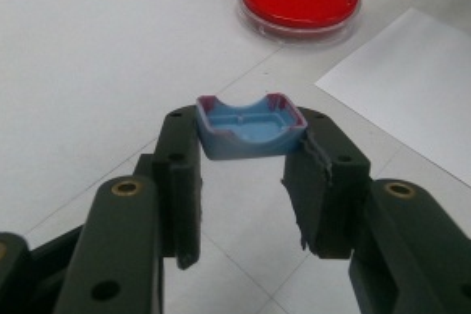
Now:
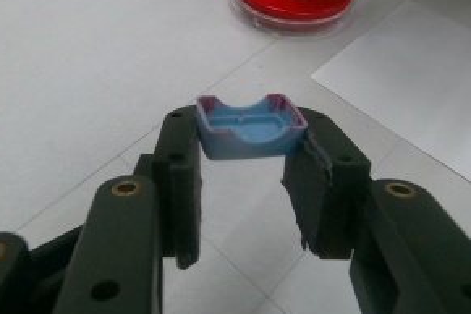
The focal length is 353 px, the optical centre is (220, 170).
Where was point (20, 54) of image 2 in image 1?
[33, 60]
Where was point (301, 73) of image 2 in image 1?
[306, 80]
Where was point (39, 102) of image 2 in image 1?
[51, 107]
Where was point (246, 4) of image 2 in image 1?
[252, 12]
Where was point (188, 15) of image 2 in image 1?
[195, 23]
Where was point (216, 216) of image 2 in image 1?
[221, 218]
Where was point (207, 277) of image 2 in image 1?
[213, 278]
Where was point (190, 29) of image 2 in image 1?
[197, 37]
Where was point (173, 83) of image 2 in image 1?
[181, 89]
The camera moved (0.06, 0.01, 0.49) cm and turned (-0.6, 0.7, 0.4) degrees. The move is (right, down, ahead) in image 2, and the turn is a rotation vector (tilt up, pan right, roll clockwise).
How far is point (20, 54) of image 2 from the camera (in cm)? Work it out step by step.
Same point in image 1: (33, 60)
Lens distortion: small
Corrected for the turn = (33, 60) rotated by (0.6, -0.7, -0.4) degrees = (26, 57)
Parallax in x = 26 - 20 = 6 px, too small to triangulate
Estimated depth ≈ 20.3 cm
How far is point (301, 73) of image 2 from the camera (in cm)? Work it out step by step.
Same point in image 1: (306, 80)
Lens distortion: small
Corrected for the turn = (306, 80) rotated by (0.6, -0.7, -0.4) degrees = (301, 76)
Parallax in y = 76 - 73 = 3 px, too small to triangulate
Estimated depth ≈ 19.7 cm
